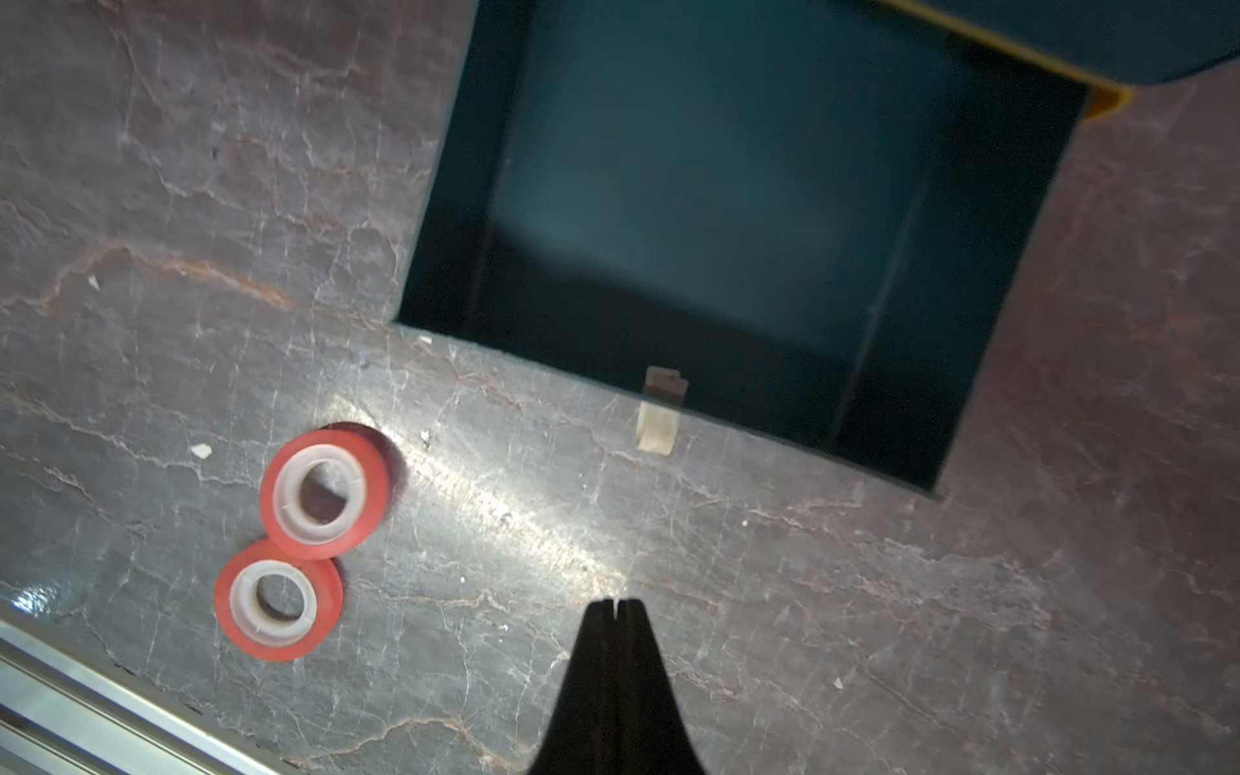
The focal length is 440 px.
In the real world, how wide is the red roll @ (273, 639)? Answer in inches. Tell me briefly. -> 2.2 inches wide.
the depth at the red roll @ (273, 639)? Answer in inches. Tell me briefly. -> That's 8.1 inches.
